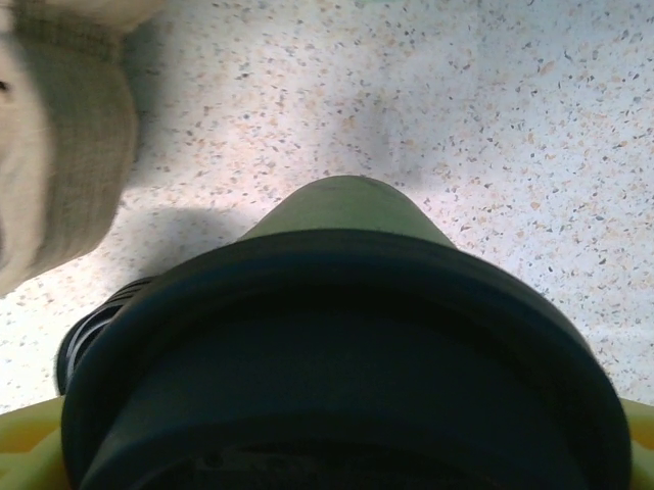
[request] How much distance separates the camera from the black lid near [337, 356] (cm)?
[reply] 4.5 centimetres
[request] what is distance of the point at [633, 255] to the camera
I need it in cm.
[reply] 22.3 centimetres
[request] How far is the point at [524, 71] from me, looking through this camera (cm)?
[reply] 19.7 centimetres
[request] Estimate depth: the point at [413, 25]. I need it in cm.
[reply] 19.4 centimetres
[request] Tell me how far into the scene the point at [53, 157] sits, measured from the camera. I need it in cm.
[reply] 12.8 centimetres
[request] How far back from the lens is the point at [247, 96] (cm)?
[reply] 20.9 centimetres
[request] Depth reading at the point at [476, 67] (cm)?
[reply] 19.8 centimetres
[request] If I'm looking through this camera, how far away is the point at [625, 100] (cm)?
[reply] 19.9 centimetres
